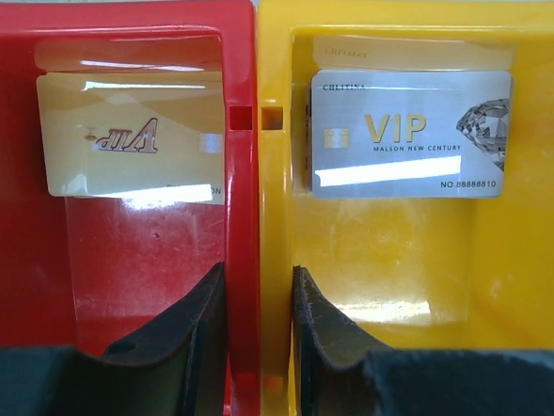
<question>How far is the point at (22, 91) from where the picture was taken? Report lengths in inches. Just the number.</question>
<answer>6.2</answer>
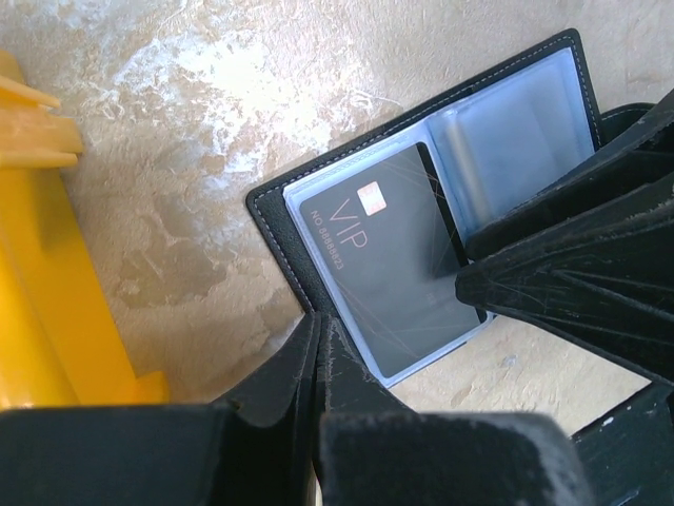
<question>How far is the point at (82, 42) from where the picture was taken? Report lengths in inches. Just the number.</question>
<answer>4.9</answer>
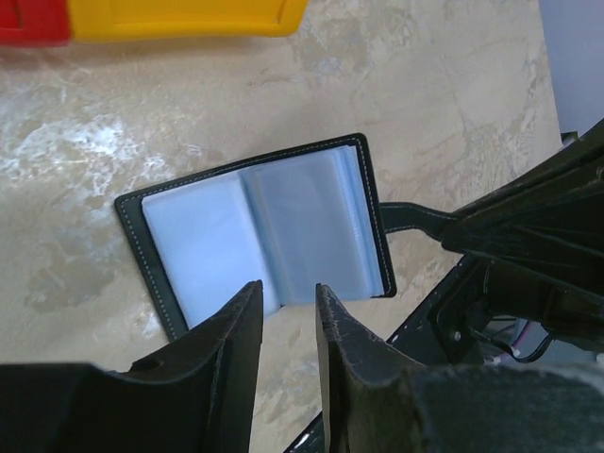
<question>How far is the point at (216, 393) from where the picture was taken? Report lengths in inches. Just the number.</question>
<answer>2.8</answer>
